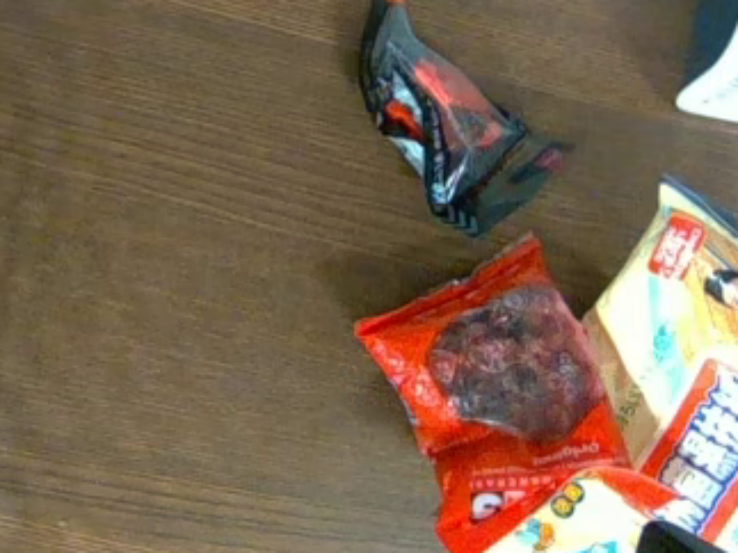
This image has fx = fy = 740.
distance from camera to pixel (663, 250)?
14.2 inches.
Work out how far pixel (727, 524) is from the camera's viewpoint.
14.0 inches.
Depth of pixel (496, 282) from the viewer?
14.9 inches.
How far away does pixel (462, 307) sit from the point where this was shot?
14.6 inches.
distance camera pixel (181, 87)
15.2 inches.
What's the depth to pixel (35, 439)?
14.4 inches.
Tell me if pixel (284, 474) is nearer to the camera than 7 inches.
No.
